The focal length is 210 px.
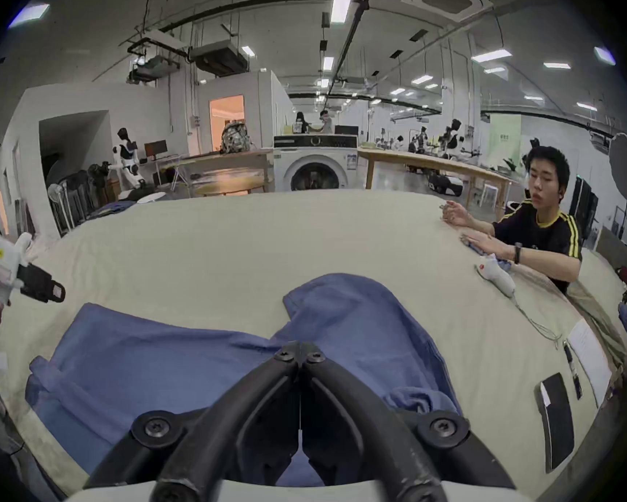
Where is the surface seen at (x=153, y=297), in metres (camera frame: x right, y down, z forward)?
(-0.307, 0.091, 0.313)

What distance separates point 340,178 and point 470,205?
10.434ft

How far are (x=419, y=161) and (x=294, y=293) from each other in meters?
1.50

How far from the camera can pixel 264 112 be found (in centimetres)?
508.8

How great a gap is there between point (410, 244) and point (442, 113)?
7.13 meters

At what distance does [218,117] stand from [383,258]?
7.22m

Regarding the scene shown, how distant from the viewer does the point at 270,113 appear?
16.815ft

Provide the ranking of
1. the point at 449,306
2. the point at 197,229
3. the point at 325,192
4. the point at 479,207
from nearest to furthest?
the point at 449,306 < the point at 197,229 < the point at 325,192 < the point at 479,207

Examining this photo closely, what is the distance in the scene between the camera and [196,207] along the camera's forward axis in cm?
78.3

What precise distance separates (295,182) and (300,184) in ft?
0.14

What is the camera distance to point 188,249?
471 millimetres

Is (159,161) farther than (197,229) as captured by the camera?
Yes

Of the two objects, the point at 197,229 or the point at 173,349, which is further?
the point at 197,229

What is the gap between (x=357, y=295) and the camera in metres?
0.33

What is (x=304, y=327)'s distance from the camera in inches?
11.18

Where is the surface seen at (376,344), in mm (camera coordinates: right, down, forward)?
(89, 129, 260)

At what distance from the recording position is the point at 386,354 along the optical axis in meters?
0.25

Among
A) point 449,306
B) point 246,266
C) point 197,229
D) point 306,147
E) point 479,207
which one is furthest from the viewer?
point 479,207

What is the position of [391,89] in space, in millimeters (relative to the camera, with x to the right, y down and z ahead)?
(3045, -6049, 5918)

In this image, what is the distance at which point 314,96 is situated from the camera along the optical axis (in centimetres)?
652.2

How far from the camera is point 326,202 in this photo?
0.80 metres

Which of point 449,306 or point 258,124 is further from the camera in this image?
point 258,124

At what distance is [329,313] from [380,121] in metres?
8.41
